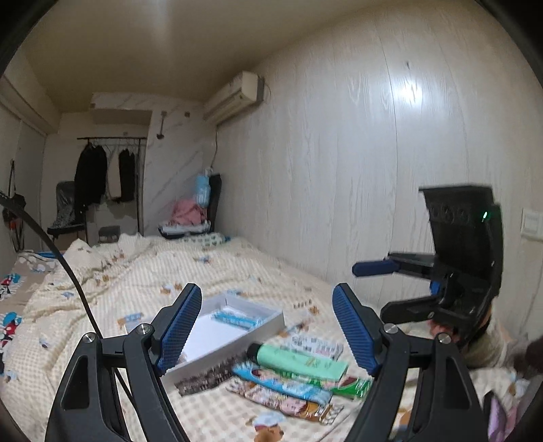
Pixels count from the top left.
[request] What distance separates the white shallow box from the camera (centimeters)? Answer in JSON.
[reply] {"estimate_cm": 35.0}
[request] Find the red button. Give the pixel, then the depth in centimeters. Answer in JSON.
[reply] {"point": null, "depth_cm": null}
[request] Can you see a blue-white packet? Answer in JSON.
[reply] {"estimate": true}
